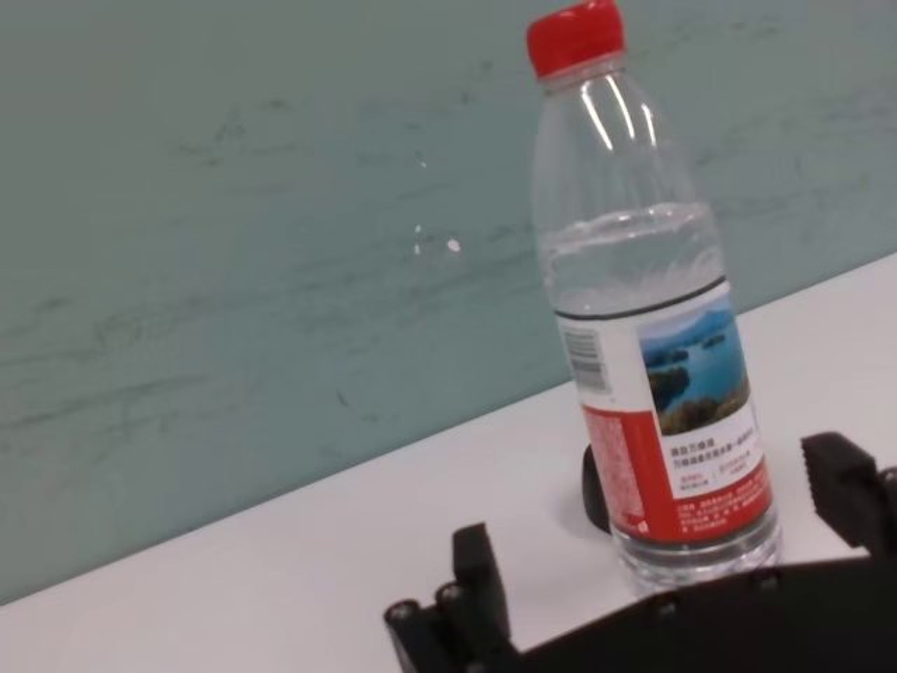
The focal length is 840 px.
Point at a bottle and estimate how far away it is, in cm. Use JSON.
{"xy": [631, 258], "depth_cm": 28.0}
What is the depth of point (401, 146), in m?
0.555
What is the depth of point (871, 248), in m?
0.712
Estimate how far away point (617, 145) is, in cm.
28.3
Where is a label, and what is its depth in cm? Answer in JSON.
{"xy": [659, 370], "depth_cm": 28.8}
